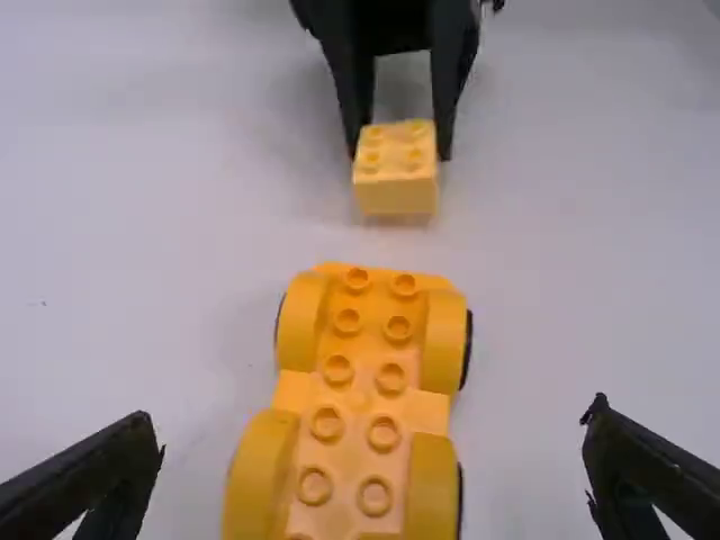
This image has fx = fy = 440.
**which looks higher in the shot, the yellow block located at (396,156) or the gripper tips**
The yellow block located at (396,156).

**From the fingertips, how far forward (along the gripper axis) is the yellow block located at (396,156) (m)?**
Approx. 0.102 metres.

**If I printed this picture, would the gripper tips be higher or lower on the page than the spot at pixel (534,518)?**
Higher.

